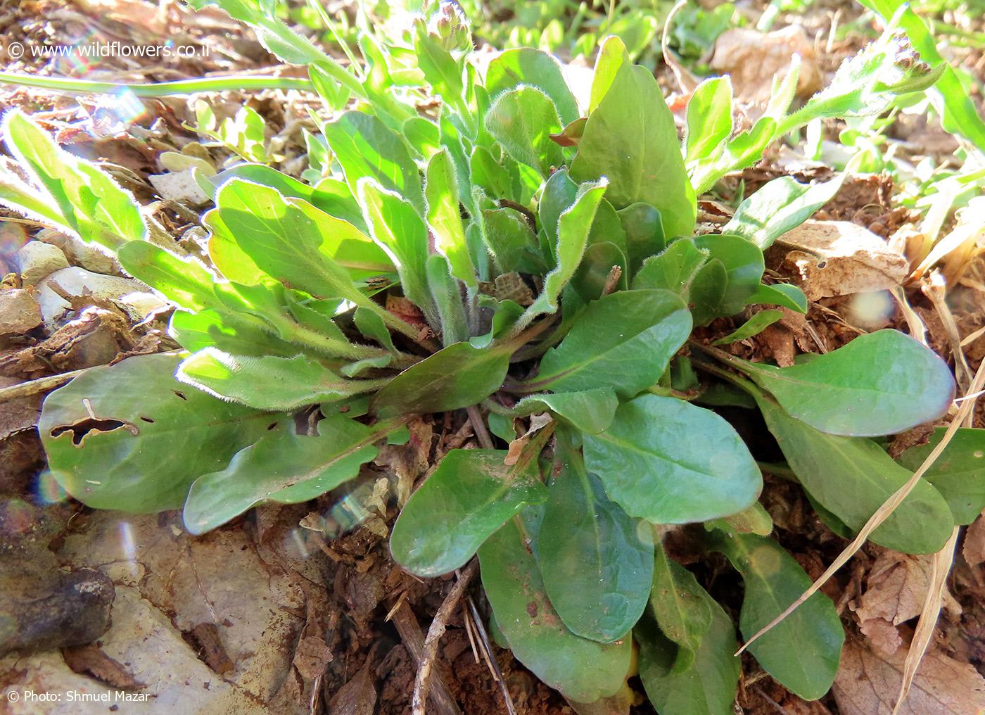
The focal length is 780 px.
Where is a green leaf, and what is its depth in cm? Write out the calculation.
Position in the image: (140, 435)
Endpoints: (41, 441), (276, 418)
Apparent size = sqrt((276 - 41)^2 + (441 - 418)^2) = 236 px
True size ≈ 6.6 cm
Depth = focal length * true size / apparent size = 780 * 6.6 / 236 = 21.8 cm
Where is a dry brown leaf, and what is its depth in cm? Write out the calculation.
Position in the image: (840, 259)
Endpoints: (771, 248), (907, 271)
Apparent size = sqrt((907 - 771)^2 + (271 - 248)^2) = 138 px
True size ≈ 4.5 cm
Depth = focal length * true size / apparent size = 780 * 4.5 / 138 = 25.4 cm
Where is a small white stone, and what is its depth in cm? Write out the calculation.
Position in the image: (96, 288)
Endpoints: (37, 290), (165, 303)
Apparent size = sqrt((165 - 37)^2 + (303 - 290)^2) = 129 px
True size ≈ 4.1 cm
Depth = focal length * true size / apparent size = 780 * 4.1 / 129 = 24.8 cm
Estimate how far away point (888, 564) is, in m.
0.235
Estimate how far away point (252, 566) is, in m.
0.231
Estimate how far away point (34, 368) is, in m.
0.226
